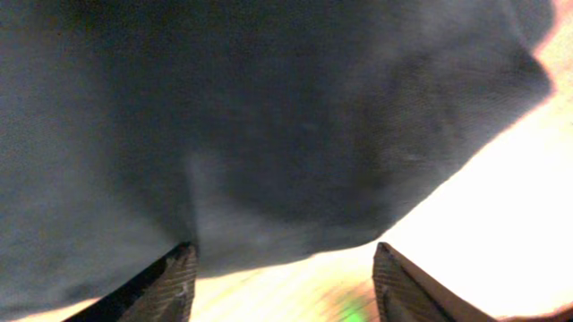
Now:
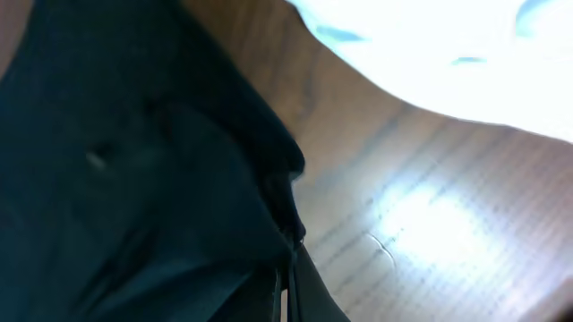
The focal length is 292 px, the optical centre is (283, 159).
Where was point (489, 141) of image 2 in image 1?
out of view
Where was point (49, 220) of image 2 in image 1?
out of view
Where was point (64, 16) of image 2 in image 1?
out of view
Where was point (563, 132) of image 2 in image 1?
out of view
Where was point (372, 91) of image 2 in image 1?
out of view
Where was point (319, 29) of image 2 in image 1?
out of view
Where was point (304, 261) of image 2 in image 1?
on the gripper
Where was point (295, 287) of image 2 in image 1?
on the gripper
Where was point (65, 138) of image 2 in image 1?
out of view
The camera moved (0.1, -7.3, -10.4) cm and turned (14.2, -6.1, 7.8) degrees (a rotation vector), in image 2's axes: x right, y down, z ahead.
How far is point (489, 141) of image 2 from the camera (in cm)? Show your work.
Same point in image 1: out of view, so can't triangulate
Estimated depth: about 15.6 cm
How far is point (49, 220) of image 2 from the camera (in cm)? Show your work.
Same point in image 1: out of view, so can't triangulate
Estimated depth: about 19.8 cm
